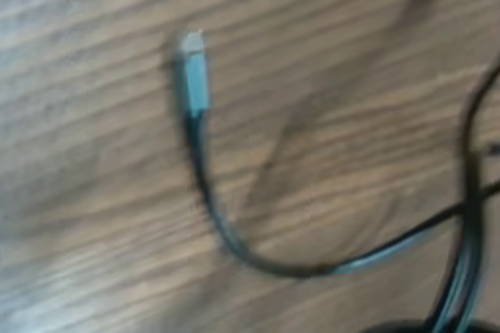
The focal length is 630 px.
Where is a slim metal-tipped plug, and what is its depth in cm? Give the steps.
Position in the image: (190, 48)
Opposite edges: (187, 33), (196, 115)
Size in pixels = sqrt((196 - 187)^2 + (115 - 33)^2) = 82 px
Actual size ≈ 3.0 cm
Depth = focal length * actual size / size in pixels = 630 * 3.0 / 82 = 23.0 cm
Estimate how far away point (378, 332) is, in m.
0.33
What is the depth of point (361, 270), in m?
0.31
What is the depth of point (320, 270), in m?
0.30
